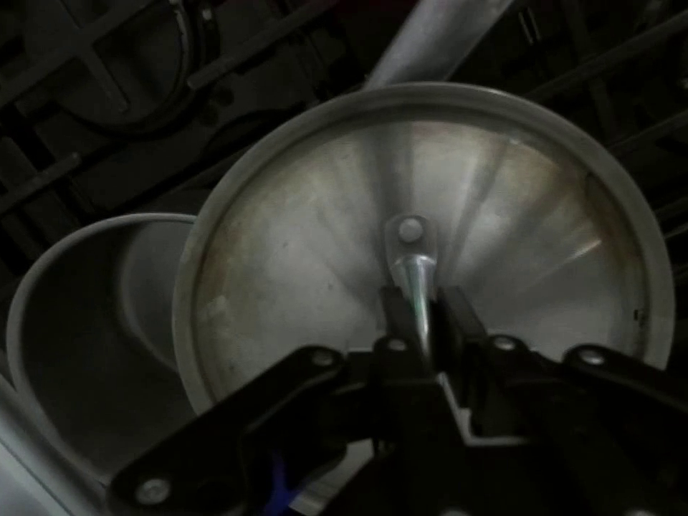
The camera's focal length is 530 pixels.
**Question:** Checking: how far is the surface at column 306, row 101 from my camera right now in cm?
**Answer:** 33.7

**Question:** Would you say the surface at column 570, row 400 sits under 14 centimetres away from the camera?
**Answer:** Yes

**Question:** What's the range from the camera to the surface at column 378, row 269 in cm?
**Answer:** 18.9

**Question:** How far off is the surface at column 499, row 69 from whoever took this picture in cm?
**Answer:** 33.0

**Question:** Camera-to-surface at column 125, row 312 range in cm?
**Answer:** 35.6

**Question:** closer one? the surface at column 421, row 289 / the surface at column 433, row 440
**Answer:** surface at column 433, row 440

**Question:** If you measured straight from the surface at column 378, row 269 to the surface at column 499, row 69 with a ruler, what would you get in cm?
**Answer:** 20.4

